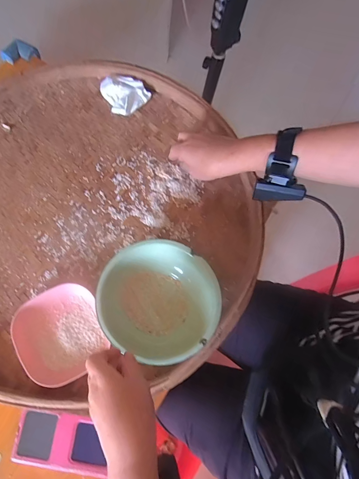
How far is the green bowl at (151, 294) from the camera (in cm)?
44.5
